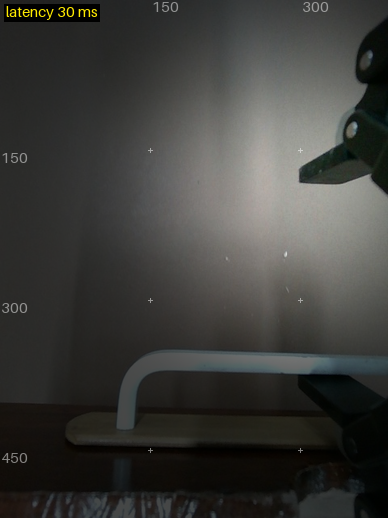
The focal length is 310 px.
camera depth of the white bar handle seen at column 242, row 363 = 0.129 metres
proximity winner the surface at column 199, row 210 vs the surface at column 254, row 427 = The surface at column 254, row 427
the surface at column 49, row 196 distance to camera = 0.286 metres
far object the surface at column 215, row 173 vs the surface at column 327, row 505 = The surface at column 215, row 173
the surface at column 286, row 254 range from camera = 0.293 metres
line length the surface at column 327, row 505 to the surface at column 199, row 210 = 0.229 metres
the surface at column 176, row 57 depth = 0.305 metres
